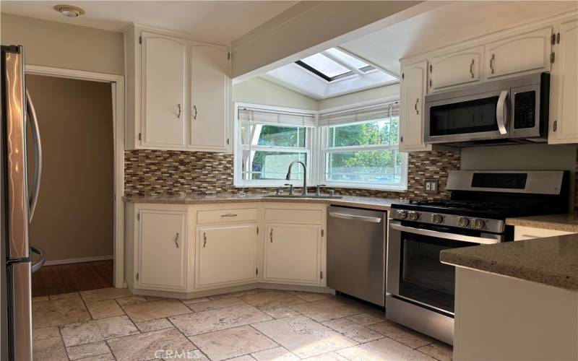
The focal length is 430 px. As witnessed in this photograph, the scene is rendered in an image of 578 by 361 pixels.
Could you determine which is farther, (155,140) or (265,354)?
(155,140)

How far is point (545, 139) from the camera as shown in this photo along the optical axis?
8.16 ft

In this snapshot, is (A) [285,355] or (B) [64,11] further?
(B) [64,11]

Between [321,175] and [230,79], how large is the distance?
1.48 meters

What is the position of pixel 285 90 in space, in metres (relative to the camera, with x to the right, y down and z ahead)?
(-0.04, -0.98, 4.66)

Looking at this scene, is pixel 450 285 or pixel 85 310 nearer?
pixel 450 285

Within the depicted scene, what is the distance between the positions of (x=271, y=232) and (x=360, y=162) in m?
1.25

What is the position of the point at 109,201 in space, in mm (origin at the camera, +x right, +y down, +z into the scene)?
(-2075, 238, 4930)

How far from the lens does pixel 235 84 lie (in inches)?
169

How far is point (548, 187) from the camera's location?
103 inches

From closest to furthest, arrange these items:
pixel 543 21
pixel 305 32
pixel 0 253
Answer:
pixel 0 253 → pixel 543 21 → pixel 305 32

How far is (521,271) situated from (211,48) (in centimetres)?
358

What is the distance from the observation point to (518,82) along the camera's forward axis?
2.45m

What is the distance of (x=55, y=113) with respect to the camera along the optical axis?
15.1ft

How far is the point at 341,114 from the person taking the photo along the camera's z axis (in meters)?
4.51

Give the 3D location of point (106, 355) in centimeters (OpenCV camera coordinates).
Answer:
(-103, 99, 240)

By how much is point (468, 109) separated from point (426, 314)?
1331 mm

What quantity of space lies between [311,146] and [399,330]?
8.09 feet

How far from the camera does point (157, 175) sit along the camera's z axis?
3.96 m

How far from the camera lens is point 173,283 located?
347 centimetres

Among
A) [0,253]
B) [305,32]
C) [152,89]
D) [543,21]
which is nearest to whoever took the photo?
[0,253]

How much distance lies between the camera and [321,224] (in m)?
3.62

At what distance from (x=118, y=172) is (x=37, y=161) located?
1983mm
